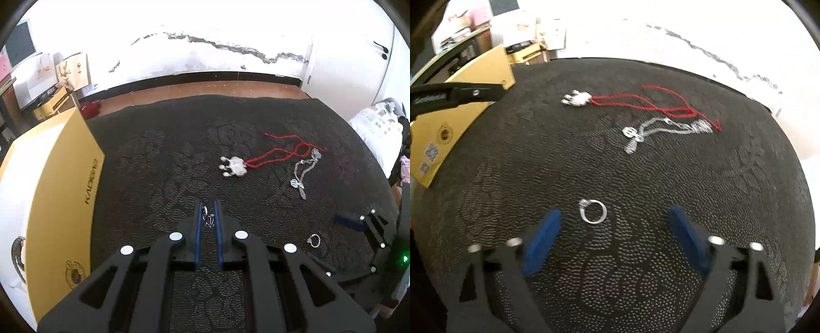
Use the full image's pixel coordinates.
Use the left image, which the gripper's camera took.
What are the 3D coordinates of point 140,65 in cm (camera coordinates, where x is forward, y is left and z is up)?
(112.1, 58.3, 91.0)

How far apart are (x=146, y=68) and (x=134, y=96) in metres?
0.29

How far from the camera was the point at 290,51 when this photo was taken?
3.802 feet

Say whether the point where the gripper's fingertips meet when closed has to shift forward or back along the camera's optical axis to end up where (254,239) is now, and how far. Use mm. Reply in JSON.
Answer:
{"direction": "back", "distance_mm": 57}

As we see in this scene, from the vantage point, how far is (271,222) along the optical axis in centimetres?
17.9

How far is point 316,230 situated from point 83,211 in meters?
0.32

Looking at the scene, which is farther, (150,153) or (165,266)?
(150,153)

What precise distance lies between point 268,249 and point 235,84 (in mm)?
1568

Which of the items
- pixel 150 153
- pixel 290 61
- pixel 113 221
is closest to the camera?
pixel 113 221

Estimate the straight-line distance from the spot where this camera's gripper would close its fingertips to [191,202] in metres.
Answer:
0.07

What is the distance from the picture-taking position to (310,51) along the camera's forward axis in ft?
3.53

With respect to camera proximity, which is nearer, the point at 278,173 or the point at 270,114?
the point at 278,173

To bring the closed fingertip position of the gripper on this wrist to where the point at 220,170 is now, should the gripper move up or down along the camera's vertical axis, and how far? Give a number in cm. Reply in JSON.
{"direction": "up", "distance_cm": 2.9}

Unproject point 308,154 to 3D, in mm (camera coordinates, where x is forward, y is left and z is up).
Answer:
(249, -193, 22)

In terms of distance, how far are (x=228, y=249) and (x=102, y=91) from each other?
1719mm

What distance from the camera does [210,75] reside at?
133.2cm

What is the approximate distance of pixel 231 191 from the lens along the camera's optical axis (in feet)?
0.68

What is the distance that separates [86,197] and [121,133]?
15.6 centimetres

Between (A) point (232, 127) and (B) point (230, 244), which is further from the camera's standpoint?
(A) point (232, 127)

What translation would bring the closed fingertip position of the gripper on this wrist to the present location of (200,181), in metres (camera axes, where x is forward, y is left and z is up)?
(0.085, 0.007, 0.014)

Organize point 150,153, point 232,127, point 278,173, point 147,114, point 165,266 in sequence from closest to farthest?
point 165,266 → point 278,173 → point 150,153 → point 232,127 → point 147,114

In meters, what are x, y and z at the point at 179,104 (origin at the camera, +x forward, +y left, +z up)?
(0.331, 0.058, 0.138)

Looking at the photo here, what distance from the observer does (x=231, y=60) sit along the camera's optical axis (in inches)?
48.85

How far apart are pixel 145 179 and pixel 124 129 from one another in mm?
138

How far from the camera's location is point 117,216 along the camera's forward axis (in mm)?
179

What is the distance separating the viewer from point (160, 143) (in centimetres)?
25.8

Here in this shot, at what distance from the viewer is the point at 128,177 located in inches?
8.54
